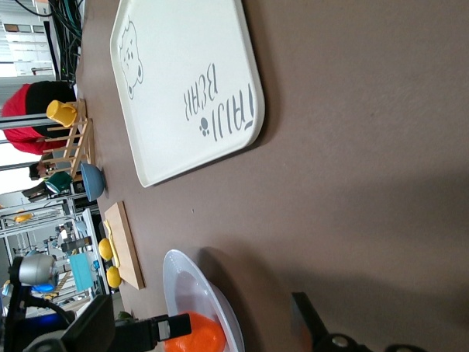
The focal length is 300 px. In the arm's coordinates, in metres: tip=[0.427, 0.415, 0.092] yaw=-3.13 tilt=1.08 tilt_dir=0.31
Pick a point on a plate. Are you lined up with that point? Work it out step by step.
Plate: pixel (188, 291)
Going straight down, the gripper lands at: (322, 249)
Error right in the image ≈ -0.197 m
Error up in the image ≈ -0.174 m
Image right, in the arm's axes = (cos(yaw), sin(yaw)) = (cos(-3.13), sin(-3.13)) = (-1.000, -0.012)
Image up, in the arm's axes = (-sin(yaw), cos(yaw)) = (0.012, -1.000)
Move = error right × image right + error up × image up = -0.197 × (-1.000, -0.012) + (-0.174) × (0.012, -1.000) = (0.195, 0.176) m
New position = tip + move = (0.427, 0.415) + (0.195, 0.176) = (0.622, 0.591) m
Distance to move = √(0.195² + 0.176²) = 0.263 m
Lined up (within 0.02 m)? 0.263 ≥ 0.02, so no
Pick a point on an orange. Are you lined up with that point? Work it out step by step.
Orange: pixel (198, 350)
Going straight down, the gripper lands at: (322, 249)
Error right in the image ≈ -0.110 m
Error up in the image ≈ -0.180 m
Image right, in the arm's axes = (cos(yaw), sin(yaw)) = (cos(-3.13), sin(-3.13)) = (-1.000, -0.012)
Image up, in the arm's axes = (-sin(yaw), cos(yaw)) = (0.012, -1.000)
Move = error right × image right + error up × image up = -0.110 × (-1.000, -0.012) + (-0.180) × (0.012, -1.000) = (0.108, 0.181) m
New position = tip + move = (0.427, 0.415) + (0.108, 0.181) = (0.535, 0.596) m
Distance to move = √(0.108² + 0.181²) = 0.211 m
Lined up (within 0.02 m)? 0.211 ≥ 0.02, so no
